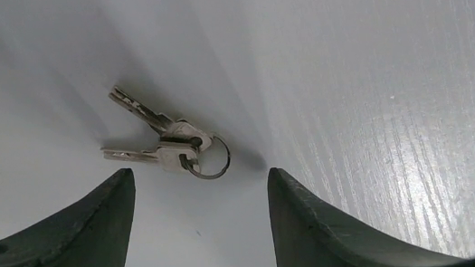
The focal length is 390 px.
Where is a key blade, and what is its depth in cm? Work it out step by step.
Position in the image: (157, 120)
Edges: (113, 89), (167, 128)
Size in pixels = √((167 − 113)² + (128 − 89)²) = 67 px
Real size ≈ 2.4 cm
Distance = focal length × real size ÷ size in pixels = 390 × 2.4 ÷ 67 = 14.0 cm
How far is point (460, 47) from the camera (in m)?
0.117
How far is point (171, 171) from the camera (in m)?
0.160
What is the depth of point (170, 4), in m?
0.120
